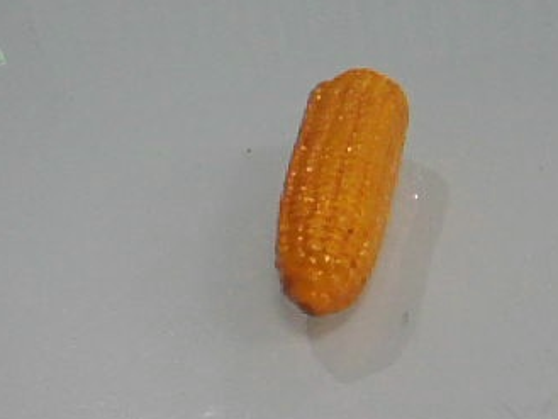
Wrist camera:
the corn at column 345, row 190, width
1.7 inches
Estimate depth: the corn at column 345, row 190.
Estimated at 12.5 inches.
